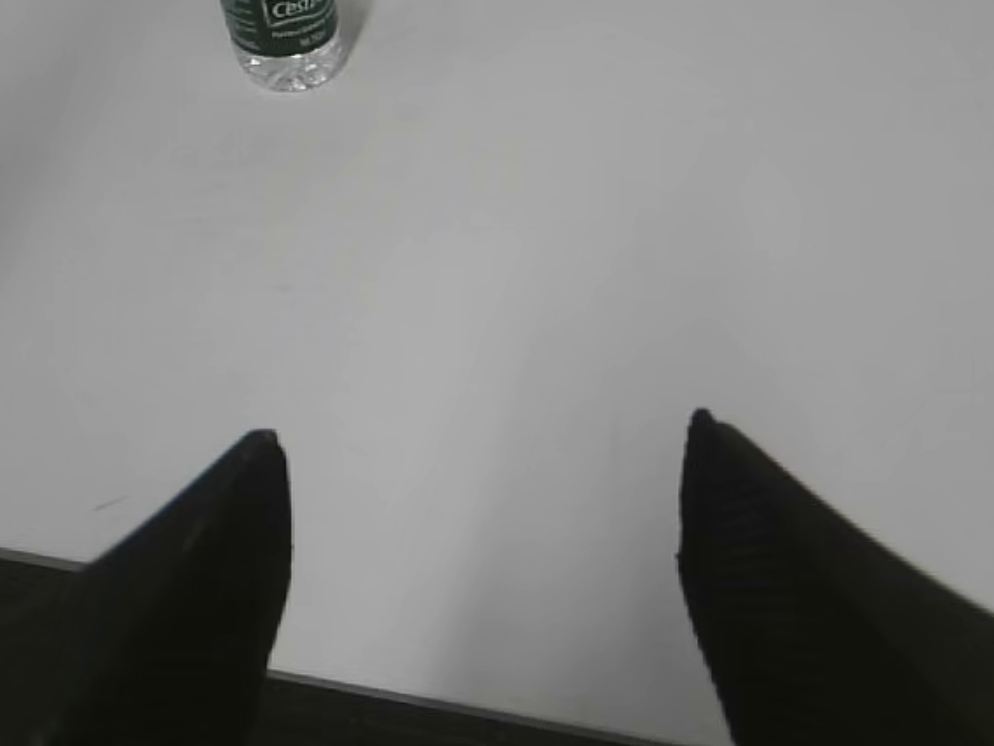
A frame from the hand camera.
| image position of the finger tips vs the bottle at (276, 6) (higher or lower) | lower |
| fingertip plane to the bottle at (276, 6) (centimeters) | 37 |
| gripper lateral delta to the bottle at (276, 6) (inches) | left by 4 |
